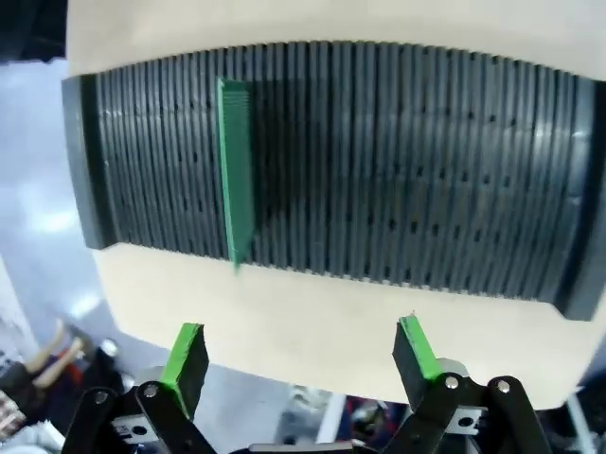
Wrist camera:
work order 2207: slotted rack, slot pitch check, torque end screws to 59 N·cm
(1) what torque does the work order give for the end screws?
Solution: 59 N·cm
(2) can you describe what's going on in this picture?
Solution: a dark slotted rack sits on a pale surface with one thin panel standing in a slot left of centre. two gripper fingers reach in from the bottom edge, open and empty. around the edges there's a shiny grey floor and some blurry clutter.
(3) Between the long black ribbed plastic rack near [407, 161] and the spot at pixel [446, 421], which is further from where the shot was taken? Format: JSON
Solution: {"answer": "long black ribbed plastic rack near [407, 161]"}
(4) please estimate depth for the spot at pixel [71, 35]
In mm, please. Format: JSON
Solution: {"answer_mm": 276}
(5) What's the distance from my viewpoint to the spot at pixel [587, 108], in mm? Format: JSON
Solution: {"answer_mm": 165}
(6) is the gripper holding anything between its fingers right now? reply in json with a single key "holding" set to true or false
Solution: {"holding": false}
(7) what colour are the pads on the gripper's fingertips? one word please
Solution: green
